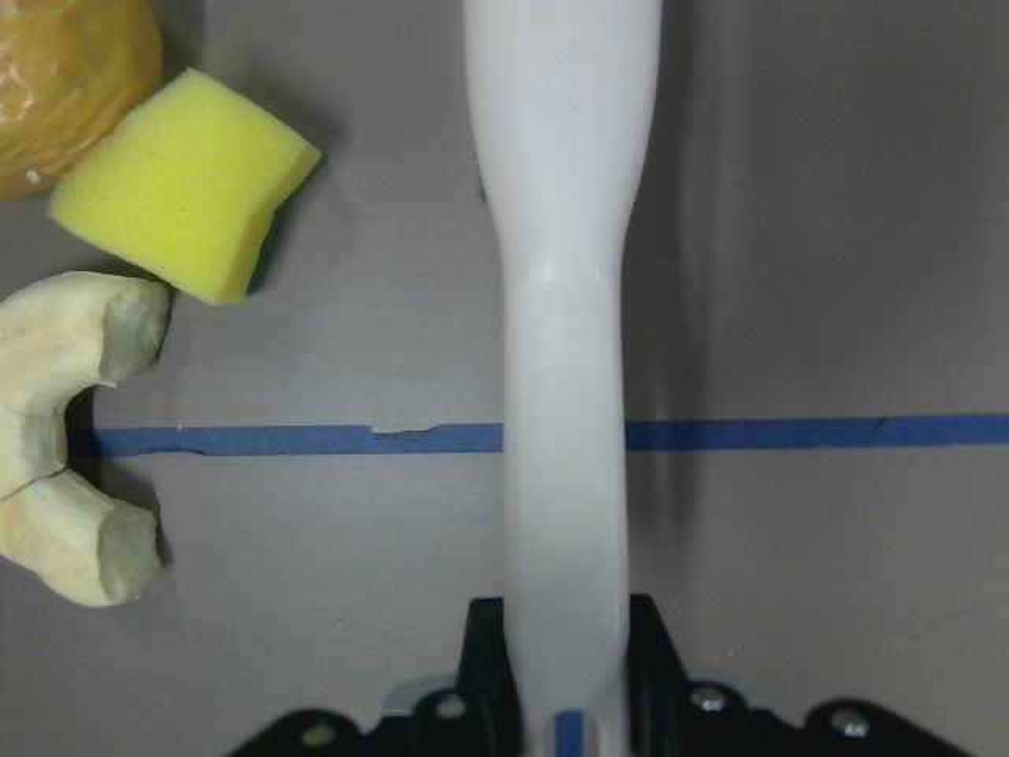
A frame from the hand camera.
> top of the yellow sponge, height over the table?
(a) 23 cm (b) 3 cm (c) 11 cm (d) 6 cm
b
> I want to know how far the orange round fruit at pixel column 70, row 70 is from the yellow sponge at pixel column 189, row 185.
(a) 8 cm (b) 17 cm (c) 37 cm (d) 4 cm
d
